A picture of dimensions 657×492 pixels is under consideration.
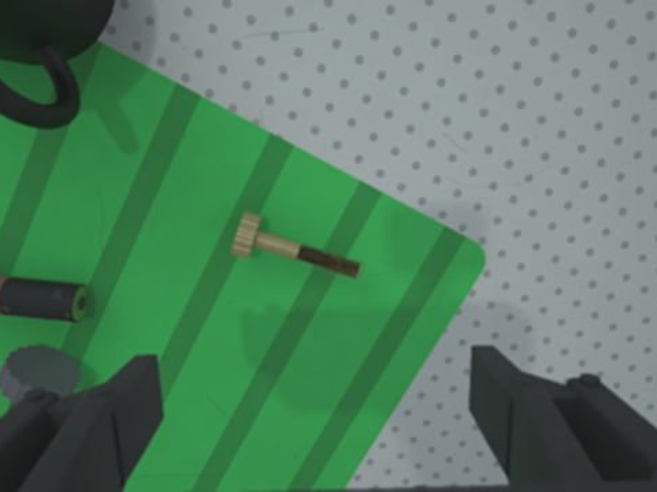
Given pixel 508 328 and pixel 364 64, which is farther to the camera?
pixel 508 328

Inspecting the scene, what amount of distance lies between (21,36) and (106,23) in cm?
5.4

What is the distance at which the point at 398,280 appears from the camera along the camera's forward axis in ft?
0.91

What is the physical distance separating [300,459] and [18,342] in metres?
0.18

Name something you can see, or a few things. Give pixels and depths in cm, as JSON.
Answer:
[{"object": "battery", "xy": [11, 295], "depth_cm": 25.3}, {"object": "bolt", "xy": [288, 248], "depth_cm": 25.4}]

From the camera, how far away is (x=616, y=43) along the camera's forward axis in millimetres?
250

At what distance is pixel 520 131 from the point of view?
259mm

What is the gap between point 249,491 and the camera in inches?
12.24

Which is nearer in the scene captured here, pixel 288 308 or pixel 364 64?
pixel 364 64

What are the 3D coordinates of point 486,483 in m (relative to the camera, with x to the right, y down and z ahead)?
(0.101, 0.151, 0.314)

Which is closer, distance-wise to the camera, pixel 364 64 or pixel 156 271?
pixel 364 64

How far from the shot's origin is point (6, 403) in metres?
0.29

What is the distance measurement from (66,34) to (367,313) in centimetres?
20.3

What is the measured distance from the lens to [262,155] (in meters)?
0.26

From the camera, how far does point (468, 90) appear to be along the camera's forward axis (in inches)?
9.98

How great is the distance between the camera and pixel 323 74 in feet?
0.82

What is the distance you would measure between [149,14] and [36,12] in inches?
2.50

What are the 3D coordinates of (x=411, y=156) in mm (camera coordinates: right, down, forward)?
(44, -48, 261)
